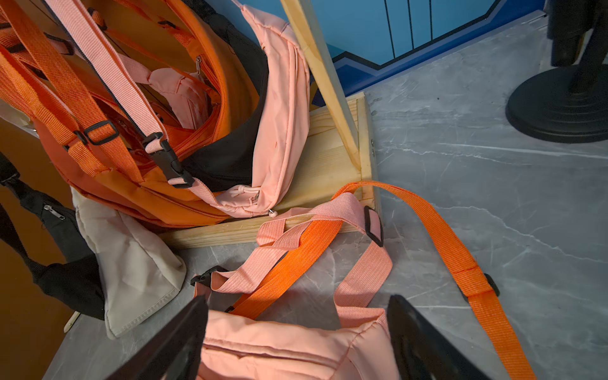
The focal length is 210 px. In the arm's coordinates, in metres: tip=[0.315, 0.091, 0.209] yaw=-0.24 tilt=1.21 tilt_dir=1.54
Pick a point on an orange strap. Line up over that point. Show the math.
Orange strap: at (317, 236)
Spot straight below the gripper: (382, 346)
Gap right in the image ≈ -0.051 m
Gap up in the image ≈ 0.110 m
Image right, in the arm's axes = (cos(yaw), sin(yaw)) = (cos(-0.24), sin(-0.24)) = (0.971, -0.238)
Image up, in the arm's axes = (-sin(yaw), cos(yaw)) = (0.238, 0.971)
Move = gap right · image right + gap up · image up = -0.051 · (0.971, -0.238) + 0.110 · (0.238, 0.971) = (-0.023, 0.119) m
New position = tip + move = (0.315, 0.091) + (-0.023, 0.119) = (0.292, 0.210) m
Length of the move = √((-0.023)² + 0.119²) = 0.121 m
Lined up before moving (within 0.02 m)? 0.121 ≥ 0.02, so no
